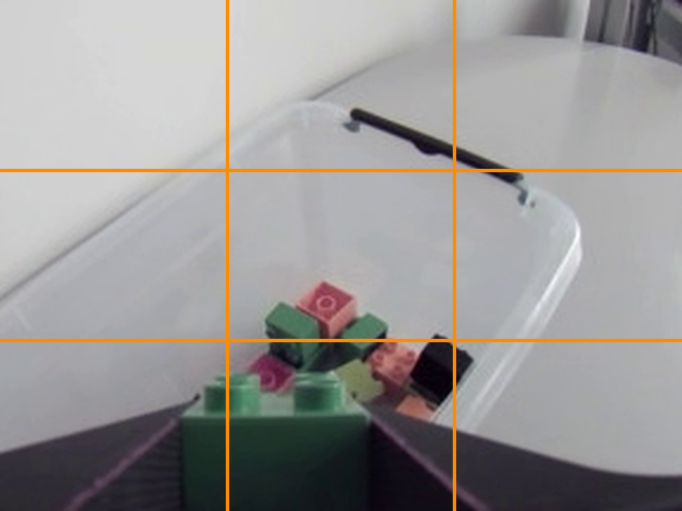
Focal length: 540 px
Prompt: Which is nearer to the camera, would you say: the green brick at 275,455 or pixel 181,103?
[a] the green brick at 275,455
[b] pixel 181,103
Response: a

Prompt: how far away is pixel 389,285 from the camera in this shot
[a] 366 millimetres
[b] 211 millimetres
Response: a

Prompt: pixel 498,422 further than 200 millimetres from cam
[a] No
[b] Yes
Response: b

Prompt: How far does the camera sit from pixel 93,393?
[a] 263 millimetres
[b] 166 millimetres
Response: a

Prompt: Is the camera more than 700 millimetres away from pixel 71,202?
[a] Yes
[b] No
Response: b

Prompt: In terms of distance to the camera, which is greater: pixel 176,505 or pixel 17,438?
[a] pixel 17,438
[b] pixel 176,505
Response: a

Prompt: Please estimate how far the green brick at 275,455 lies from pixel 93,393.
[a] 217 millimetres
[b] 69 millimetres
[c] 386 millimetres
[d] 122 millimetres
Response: a

